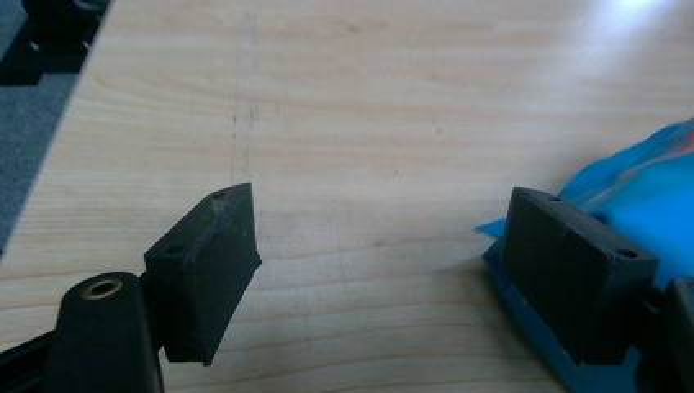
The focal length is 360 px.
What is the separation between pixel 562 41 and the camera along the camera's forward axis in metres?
0.228

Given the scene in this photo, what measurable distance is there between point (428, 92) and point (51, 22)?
1334mm

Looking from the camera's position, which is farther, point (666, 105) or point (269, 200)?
point (666, 105)

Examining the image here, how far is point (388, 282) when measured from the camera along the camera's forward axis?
0.435 ft

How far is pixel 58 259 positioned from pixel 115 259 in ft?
0.065

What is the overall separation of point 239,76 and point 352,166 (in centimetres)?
8.2

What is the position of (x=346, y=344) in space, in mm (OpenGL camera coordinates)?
(0, -50, -120)

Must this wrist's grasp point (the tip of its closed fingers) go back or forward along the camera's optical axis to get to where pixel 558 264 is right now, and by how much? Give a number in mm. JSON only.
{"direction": "back", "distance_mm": 38}

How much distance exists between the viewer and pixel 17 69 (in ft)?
3.363

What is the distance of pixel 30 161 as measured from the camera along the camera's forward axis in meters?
0.884

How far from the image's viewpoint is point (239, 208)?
0.089 meters

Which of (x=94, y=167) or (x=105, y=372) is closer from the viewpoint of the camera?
(x=105, y=372)

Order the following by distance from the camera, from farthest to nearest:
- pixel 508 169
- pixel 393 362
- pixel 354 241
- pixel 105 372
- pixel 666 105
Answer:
pixel 666 105 > pixel 508 169 > pixel 354 241 > pixel 393 362 > pixel 105 372

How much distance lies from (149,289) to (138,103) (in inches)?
5.42

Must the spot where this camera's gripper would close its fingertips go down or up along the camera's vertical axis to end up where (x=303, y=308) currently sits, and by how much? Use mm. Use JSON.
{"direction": "down", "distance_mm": 32}

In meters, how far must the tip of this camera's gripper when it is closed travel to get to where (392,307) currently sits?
0.036

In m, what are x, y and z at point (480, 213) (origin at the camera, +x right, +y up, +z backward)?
(0.057, -0.007, -0.152)

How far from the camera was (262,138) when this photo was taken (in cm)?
16.5

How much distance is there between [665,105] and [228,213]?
248 millimetres

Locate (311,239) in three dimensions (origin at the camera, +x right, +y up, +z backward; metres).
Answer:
(-0.014, -0.017, -0.140)

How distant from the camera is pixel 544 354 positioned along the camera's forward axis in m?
0.120

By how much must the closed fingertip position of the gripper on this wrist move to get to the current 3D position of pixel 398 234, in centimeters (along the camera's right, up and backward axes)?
(1.1, -0.8, -3.0)

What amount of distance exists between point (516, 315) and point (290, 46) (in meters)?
0.177

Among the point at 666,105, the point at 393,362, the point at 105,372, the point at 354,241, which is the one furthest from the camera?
the point at 666,105

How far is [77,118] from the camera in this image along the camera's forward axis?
163mm

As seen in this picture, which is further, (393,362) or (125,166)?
(125,166)

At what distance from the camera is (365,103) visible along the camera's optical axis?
7.20 inches
